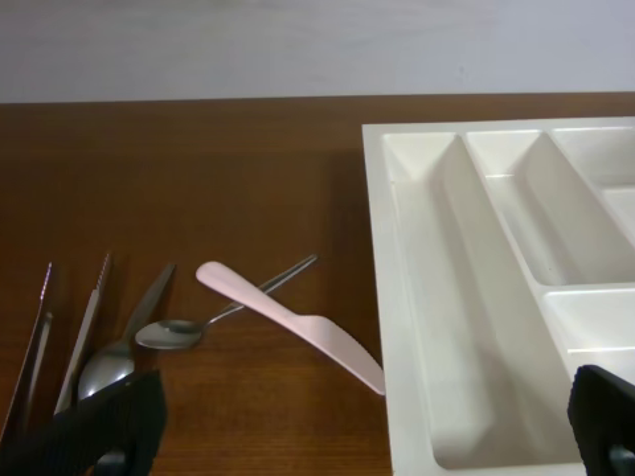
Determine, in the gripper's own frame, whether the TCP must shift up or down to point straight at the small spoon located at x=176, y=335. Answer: down
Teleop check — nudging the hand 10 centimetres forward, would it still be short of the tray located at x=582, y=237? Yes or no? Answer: yes
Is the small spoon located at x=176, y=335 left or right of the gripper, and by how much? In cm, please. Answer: left 12.7 centimetres
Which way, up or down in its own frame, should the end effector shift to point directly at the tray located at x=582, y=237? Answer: down
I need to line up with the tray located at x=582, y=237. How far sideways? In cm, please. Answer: right 16.7 centimetres
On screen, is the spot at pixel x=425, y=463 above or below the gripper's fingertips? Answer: below
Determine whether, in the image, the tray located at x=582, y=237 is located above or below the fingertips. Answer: above
